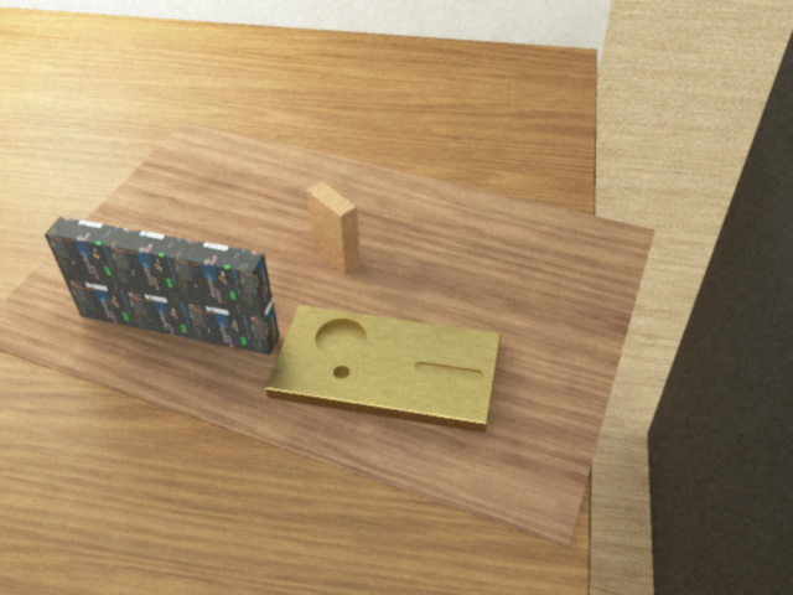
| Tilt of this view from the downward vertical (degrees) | 44 |
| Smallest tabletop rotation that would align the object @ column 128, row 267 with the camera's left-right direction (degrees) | 15 |
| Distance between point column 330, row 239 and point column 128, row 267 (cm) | 19.8 |
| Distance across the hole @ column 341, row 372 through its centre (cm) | 1.5 |
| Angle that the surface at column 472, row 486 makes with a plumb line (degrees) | 90 |
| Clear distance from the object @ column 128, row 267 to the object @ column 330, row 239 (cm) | 10.0 |
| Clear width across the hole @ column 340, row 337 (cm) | 4.8 |
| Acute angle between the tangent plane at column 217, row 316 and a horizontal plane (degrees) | 90 |
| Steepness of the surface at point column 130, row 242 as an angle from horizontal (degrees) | 1 |
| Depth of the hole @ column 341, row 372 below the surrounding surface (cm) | 0.8 |
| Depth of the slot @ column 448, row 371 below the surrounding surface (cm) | 0.3 |
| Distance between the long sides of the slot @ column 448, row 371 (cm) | 1.2 |
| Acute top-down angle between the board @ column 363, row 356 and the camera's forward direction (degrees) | 77 |
